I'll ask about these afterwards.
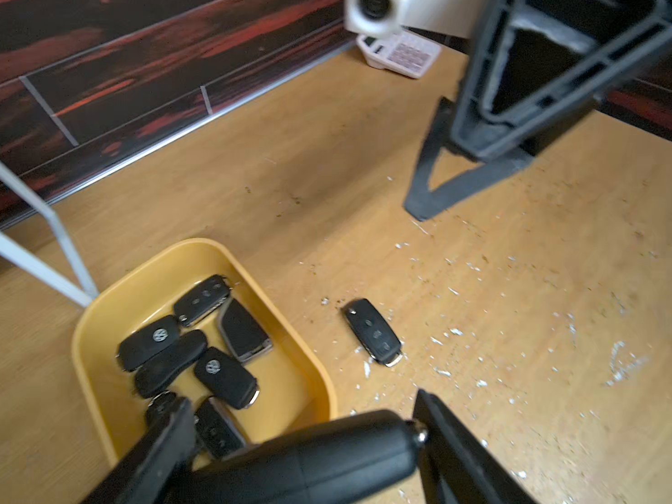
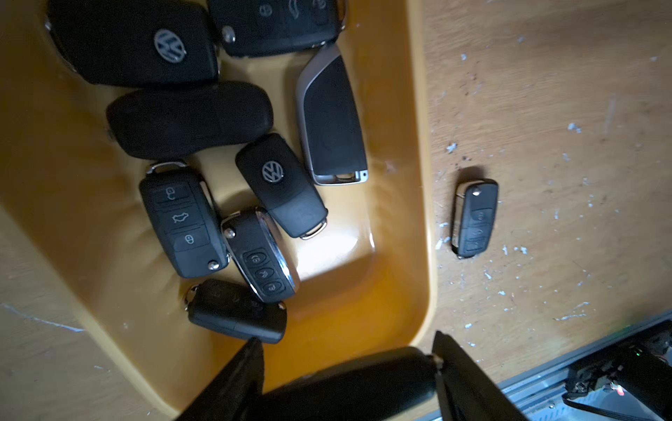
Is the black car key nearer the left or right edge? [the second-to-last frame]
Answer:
Left.
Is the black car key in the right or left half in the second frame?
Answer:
Left.
